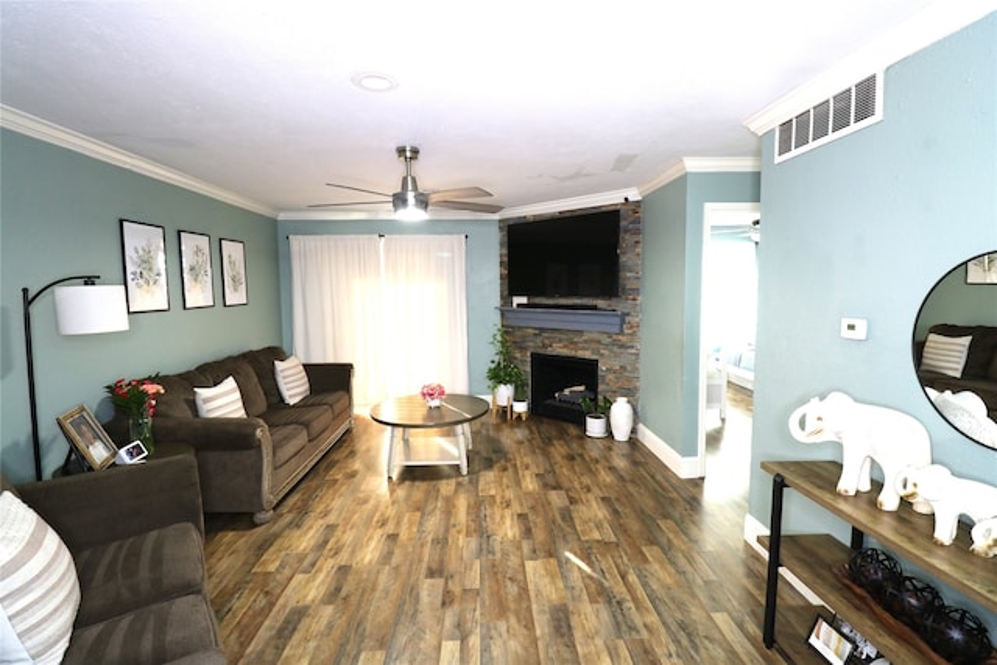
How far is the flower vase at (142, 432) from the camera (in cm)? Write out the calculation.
Opposite edges: (147, 410), (149, 456)
Real size ≈ 27.5 cm
Size in pixels = √((149 - 147)² + (456 - 410)²) = 46 px
Focal length ≈ 470 px
Distance from the camera = focal length × real size / size in pixels = 470 × 27.5 / 46 = 281.0 cm
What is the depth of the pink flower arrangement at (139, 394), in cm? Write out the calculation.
Opposite edges: (106, 393), (165, 390)
Real size ≈ 35.3 cm
Size in pixels = √((165 - 106)² + (393 - 390)²) = 59 px
Distance from the camera = focal length × real size / size in pixels = 470 × 35.3 / 59 = 281.2 cm
